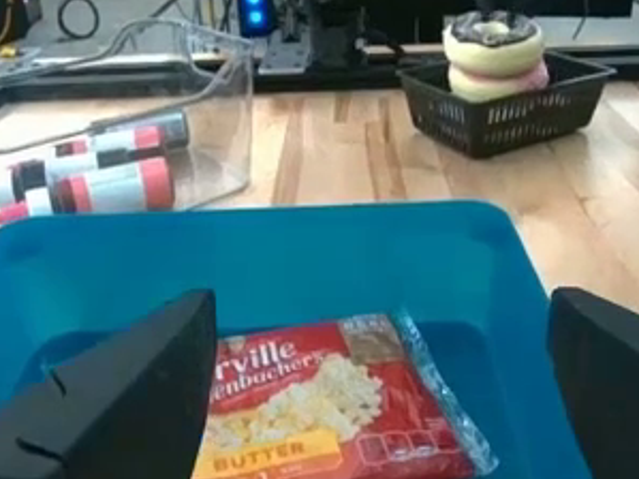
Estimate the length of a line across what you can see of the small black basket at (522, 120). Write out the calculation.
Physical size ≈ 15.7 cm
Edges: (409, 113), (597, 101)
Apparent size = √((597 − 409)² + (113 − 101)²) = 188 px
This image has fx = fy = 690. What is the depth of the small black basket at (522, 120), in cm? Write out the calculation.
Depth = focal length × physical size ÷ apparent size = 690 × 15.7 ÷ 188 = 57.6 cm
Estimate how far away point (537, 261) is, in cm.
41.7
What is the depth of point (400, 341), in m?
0.33
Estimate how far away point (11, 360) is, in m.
0.34
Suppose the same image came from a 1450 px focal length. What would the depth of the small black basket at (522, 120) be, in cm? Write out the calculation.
Depth = focal length × physical size ÷ apparent size = 1450 × 15.7 ÷ 188 = 121.1 cm
